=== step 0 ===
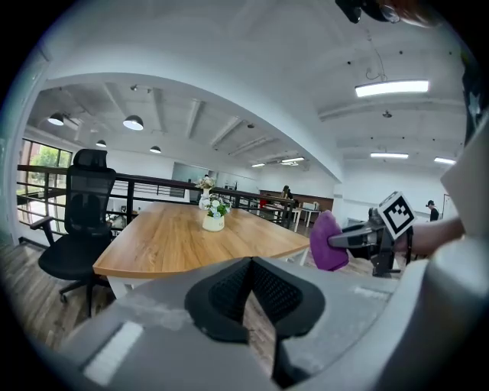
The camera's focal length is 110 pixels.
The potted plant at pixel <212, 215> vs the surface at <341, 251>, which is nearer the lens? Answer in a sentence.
Of the two, the potted plant at pixel <212, 215> and the surface at <341, 251>, the one nearest the camera is the surface at <341, 251>.

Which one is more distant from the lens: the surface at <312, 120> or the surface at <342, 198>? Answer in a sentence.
Seen from the camera, of the surface at <312, 120> and the surface at <342, 198> the further one is the surface at <342, 198>.

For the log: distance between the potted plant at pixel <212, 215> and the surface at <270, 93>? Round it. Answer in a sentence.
Taking depth into account, the potted plant at pixel <212, 215> and the surface at <270, 93> are 2.3 meters apart.

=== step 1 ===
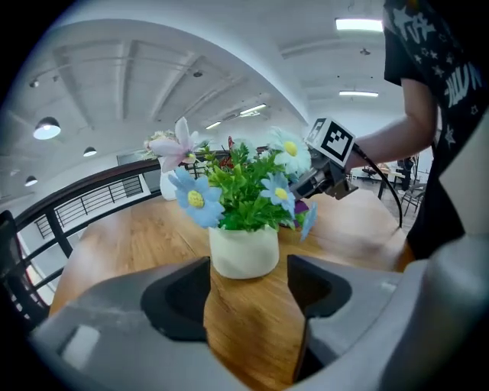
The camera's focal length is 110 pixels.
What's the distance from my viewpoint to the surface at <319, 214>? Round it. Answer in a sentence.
The estimated depth of the surface at <319, 214> from the camera is 0.3 meters.

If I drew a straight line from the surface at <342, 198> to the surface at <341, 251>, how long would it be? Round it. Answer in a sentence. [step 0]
The 3D distance between the surface at <342, 198> and the surface at <341, 251> comes to 5.2 meters.

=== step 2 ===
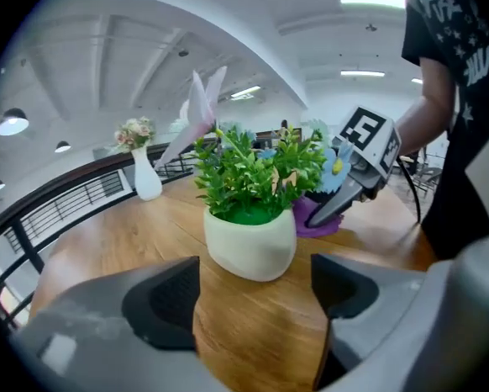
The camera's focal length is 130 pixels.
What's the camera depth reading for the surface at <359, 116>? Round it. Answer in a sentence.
The photo places the surface at <359, 116> at a depth of 0.1 meters.

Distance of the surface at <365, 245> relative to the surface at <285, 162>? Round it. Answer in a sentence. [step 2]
A string stretched from the surface at <285, 162> to the surface at <365, 245> would measure 0.2 meters.

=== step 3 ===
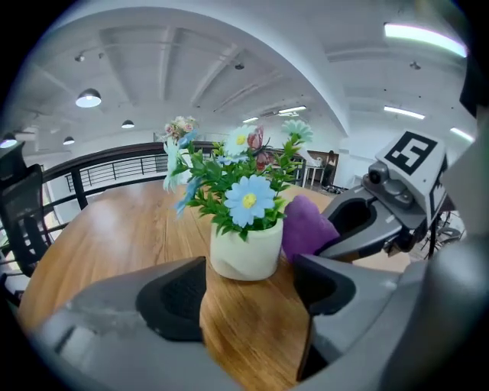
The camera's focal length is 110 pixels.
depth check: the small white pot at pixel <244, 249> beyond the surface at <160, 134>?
No.

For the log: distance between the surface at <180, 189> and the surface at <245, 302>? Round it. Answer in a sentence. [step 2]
The segment joining the surface at <180, 189> and the surface at <245, 302> has a length of 0.5 meters.

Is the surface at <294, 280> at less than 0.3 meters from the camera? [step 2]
Yes.

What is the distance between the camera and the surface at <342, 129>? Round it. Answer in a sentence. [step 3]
The camera is separated from the surface at <342, 129> by 2.6 meters.

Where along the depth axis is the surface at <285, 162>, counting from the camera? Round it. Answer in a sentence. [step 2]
The distance from the camera to the surface at <285, 162> comes out to 0.1 meters.

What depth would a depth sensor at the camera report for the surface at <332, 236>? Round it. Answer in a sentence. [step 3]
Relative to the camera, the surface at <332, 236> sits at a depth of 0.1 meters.

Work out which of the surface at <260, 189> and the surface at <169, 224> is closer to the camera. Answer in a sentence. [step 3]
Looking at the surface at <260, 189> and the surface at <169, 224>, what sits nearer the lens is the surface at <260, 189>.

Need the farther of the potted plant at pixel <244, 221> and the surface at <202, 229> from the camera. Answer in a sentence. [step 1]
Seen from the camera, of the potted plant at pixel <244, 221> and the surface at <202, 229> the further one is the surface at <202, 229>.

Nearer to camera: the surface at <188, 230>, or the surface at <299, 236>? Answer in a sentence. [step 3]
Weighing the surface at <188, 230> against the surface at <299, 236> for camera distance, the nearer is the surface at <299, 236>.

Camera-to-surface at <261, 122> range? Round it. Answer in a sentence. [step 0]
The z-distance from the camera to the surface at <261, 122> is 1.6 meters.

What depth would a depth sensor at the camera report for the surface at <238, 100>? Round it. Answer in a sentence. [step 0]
The surface at <238, 100> has a depth from the camera of 1.3 meters.

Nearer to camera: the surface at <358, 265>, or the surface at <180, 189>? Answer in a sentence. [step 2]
The surface at <358, 265> and the surface at <180, 189> differ in depth, and the closer of them is the surface at <358, 265>.

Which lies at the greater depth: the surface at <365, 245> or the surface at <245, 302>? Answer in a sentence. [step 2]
Of the pair the surface at <365, 245> and the surface at <245, 302>, the one farther out is the surface at <365, 245>.

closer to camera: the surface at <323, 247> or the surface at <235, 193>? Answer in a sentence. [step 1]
When the surface at <323, 247> and the surface at <235, 193> are compared by distance to the camera, the closer is the surface at <235, 193>.

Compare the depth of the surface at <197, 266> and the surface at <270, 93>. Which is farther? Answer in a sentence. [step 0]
Comparing how far the surface at <197, 266> and the surface at <270, 93> are from the camera, the farther is the surface at <270, 93>.

